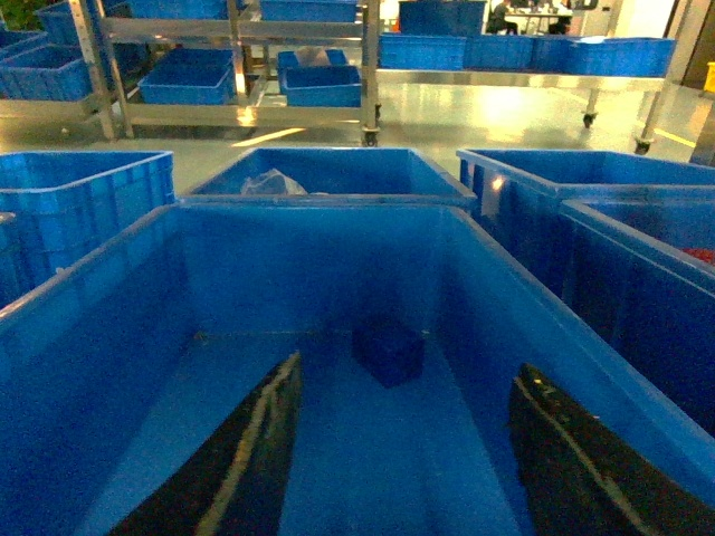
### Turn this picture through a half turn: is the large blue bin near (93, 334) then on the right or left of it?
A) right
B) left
A) right

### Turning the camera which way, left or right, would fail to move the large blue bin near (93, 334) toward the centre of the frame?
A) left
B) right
B) right

